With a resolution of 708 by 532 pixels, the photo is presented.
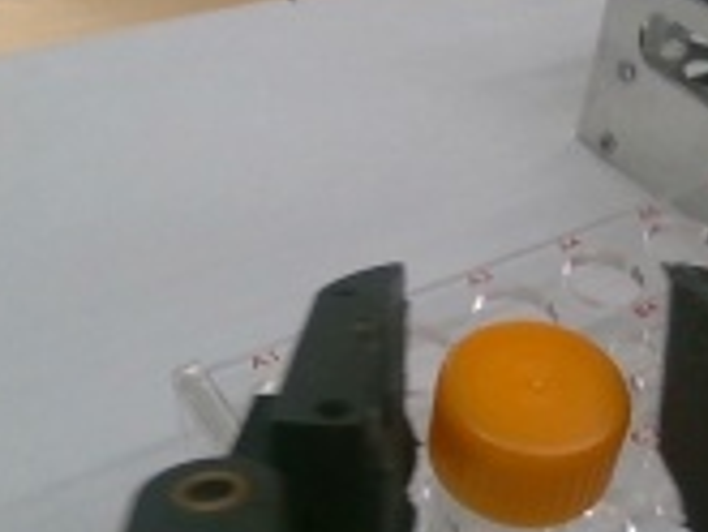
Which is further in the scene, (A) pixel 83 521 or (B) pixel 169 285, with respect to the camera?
(B) pixel 169 285

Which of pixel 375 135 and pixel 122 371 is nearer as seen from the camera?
pixel 122 371

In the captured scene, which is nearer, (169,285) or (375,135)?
(169,285)

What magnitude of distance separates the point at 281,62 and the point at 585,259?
9.25 inches

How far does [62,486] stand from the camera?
0.760ft

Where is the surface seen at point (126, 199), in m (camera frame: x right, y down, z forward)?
(-0.075, -0.022, 0.324)

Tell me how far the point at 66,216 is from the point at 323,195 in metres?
0.085

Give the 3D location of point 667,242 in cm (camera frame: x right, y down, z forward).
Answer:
(7.1, -0.5, 20.5)

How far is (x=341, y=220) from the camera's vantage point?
12.58 inches

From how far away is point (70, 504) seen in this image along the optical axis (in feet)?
0.749

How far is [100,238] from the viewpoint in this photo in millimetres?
307

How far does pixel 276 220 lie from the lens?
1.043 feet

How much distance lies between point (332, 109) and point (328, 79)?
0.023 metres

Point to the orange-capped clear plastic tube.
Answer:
(508, 504)

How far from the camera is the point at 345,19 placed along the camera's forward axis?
435 millimetres

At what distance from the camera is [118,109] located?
366 mm

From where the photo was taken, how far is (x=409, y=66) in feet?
1.325

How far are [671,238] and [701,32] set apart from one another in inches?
4.90
